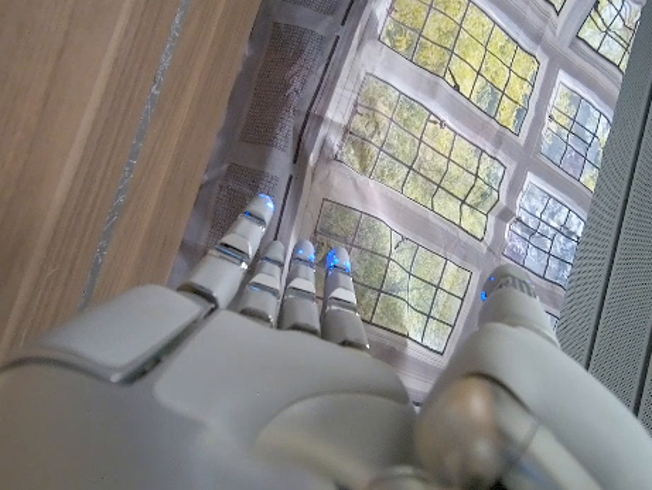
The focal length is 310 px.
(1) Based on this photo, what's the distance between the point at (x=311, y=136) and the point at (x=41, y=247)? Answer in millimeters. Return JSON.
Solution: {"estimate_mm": 412}
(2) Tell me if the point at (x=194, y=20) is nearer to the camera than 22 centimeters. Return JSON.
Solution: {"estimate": false}
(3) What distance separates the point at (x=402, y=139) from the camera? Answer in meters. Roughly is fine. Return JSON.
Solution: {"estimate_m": 0.57}
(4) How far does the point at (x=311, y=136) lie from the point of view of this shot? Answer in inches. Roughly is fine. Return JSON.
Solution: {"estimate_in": 22}
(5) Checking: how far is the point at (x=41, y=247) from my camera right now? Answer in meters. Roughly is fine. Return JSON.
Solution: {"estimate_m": 0.22}
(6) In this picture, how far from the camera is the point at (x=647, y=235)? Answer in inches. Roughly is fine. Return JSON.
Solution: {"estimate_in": 49}
